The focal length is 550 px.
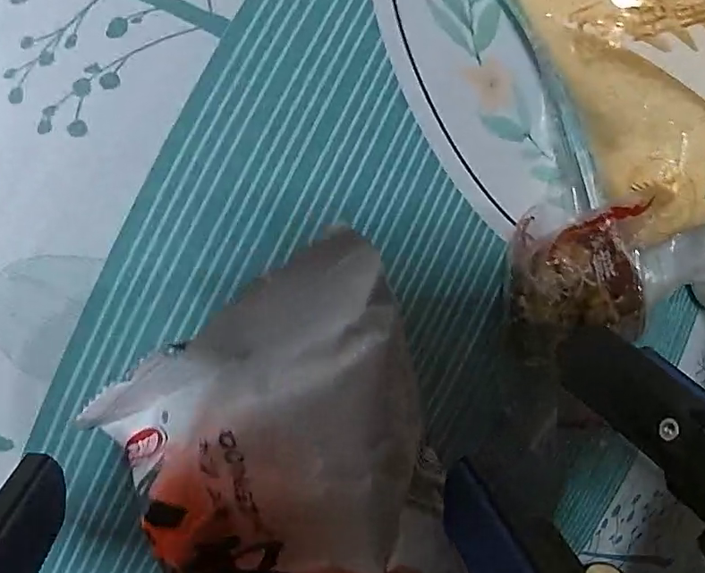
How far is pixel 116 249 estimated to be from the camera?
0.132m

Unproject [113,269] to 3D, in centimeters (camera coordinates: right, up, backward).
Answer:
(-6.1, 0.5, -13.2)

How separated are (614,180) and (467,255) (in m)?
0.060

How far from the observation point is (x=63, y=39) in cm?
11.9

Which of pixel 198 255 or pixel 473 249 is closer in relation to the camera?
pixel 198 255

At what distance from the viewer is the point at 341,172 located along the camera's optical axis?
0.502ft

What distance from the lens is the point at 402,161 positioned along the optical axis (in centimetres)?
16.0

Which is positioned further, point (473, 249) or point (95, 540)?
point (473, 249)

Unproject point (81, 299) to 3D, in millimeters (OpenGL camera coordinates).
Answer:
(-69, -3, -130)

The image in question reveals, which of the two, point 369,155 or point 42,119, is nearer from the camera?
point 42,119

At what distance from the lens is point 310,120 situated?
0.148 m

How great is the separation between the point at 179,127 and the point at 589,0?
0.133 meters

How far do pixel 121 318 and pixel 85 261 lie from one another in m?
0.018

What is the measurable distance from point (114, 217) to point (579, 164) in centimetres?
15.8

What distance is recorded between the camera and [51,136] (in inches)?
4.79

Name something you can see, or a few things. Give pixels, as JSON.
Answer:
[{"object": "white snack packet", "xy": [297, 462]}]

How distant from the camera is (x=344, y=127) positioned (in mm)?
152

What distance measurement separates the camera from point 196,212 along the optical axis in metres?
0.139
